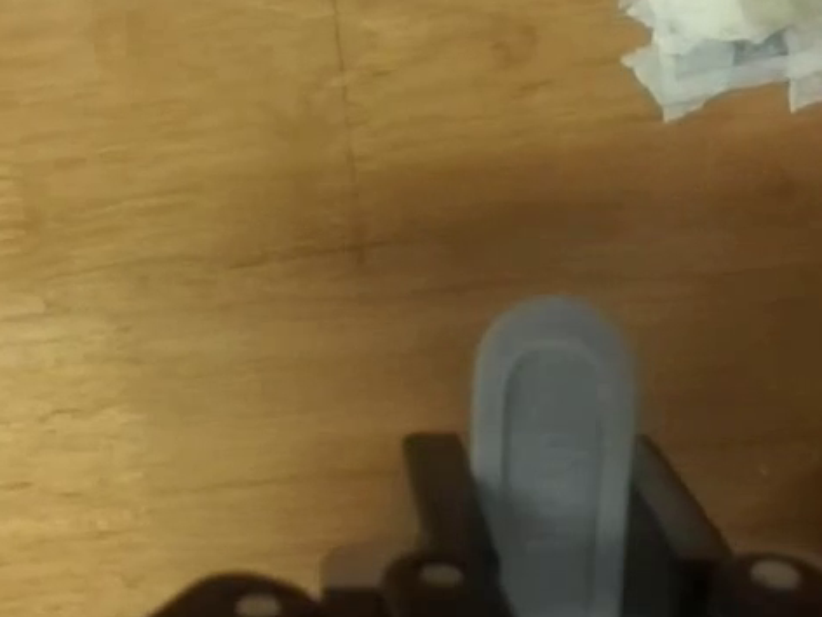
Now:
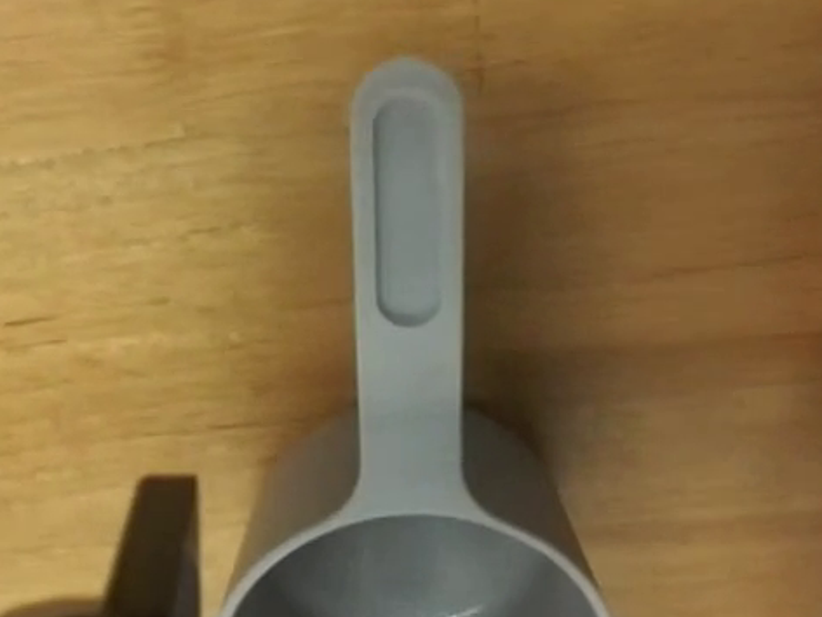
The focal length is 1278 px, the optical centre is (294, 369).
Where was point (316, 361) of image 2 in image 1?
[189, 551]
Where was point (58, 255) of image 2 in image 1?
out of view
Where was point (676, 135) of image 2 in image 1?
hidden
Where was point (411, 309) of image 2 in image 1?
moved
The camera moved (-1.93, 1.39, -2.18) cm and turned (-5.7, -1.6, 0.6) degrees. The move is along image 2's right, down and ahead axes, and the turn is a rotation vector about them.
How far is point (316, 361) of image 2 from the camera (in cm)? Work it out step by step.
In image 1: (189, 551)
Lens distortion: small
Corrected for the turn = (189, 551) rotated by (5.7, 1.6, -0.6) degrees = (227, 423)
Disparity in x = 227 - 316 = -89 px
Pixels from centre = 227 - 294 = -67 px
Depth = (focal length × move right - pixels from centre × move ahead) / disparity = (1278 × (-1.93) - (-67) × (-2.18)) / (-89) = (-2466.54 - 146.06) / (-89) = -2612.6 / (-89) = 29.4 cm
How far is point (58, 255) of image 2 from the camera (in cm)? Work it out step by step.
In image 1: out of view, so can't triangulate
Estimated depth ≈ 29.1 cm
